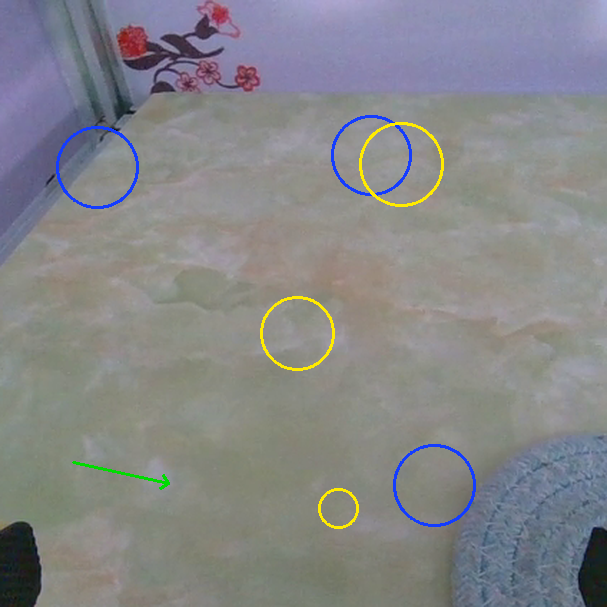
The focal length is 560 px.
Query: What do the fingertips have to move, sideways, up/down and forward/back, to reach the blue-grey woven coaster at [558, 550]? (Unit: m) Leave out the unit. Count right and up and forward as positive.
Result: [0.074, -0.061, 0.046]
